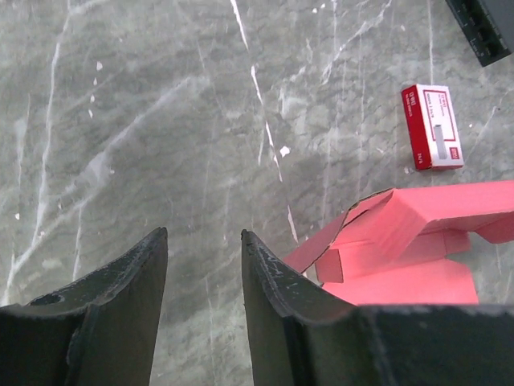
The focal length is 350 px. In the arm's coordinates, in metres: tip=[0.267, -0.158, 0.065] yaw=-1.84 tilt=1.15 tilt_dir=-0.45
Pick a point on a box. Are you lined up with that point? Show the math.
Box: at (428, 108)
Spot straight below the gripper: (173, 245)
Gap right in the image ≈ 0.198 m
Gap up in the image ≈ 0.115 m
Image right, in the arm's axes = (cos(yaw), sin(yaw)) = (cos(-1.84), sin(-1.84)) = (-0.266, -0.964)
Image up, in the arm's axes = (-sin(yaw), cos(yaw)) = (0.964, -0.266)
Move = gap right × image right + gap up × image up = 0.198 × (-0.266, -0.964) + 0.115 × (0.964, -0.266) = (0.058, -0.221) m
Goal = tip + move = (0.267, -0.158) + (0.058, -0.221) = (0.325, -0.379) m
Length of the move = √(0.058² + (-0.221)²) = 0.228 m
Lined up (within 0.02 m)? 0.228 ≥ 0.02, so no
